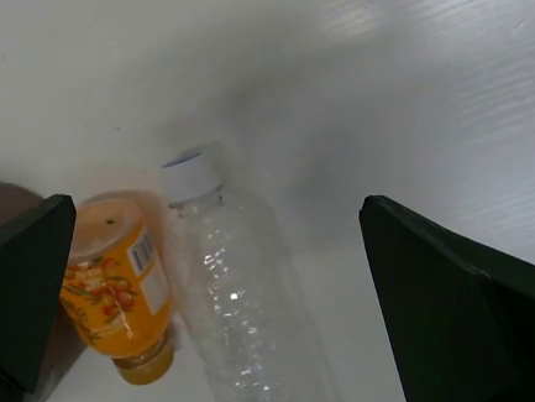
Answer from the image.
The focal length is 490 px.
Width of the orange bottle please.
0.06 m
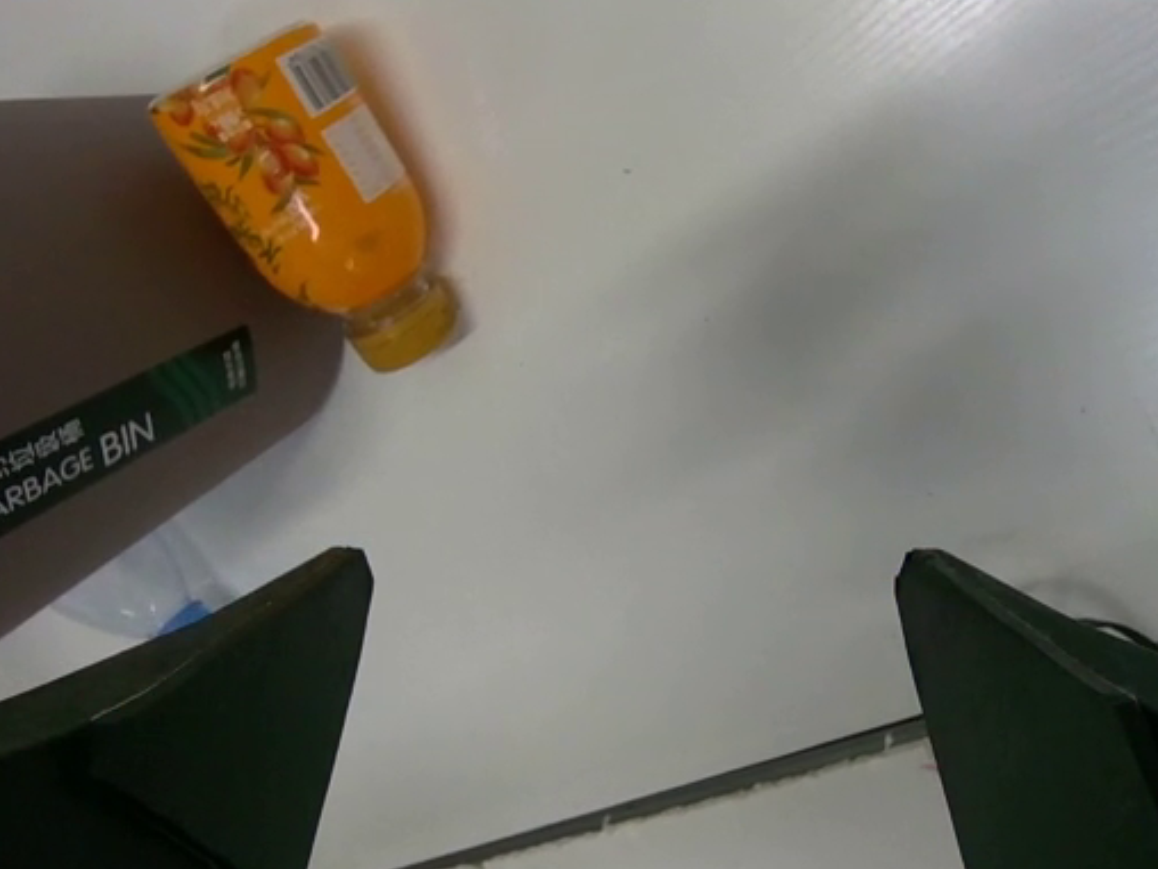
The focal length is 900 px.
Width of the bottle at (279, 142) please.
0.06 m
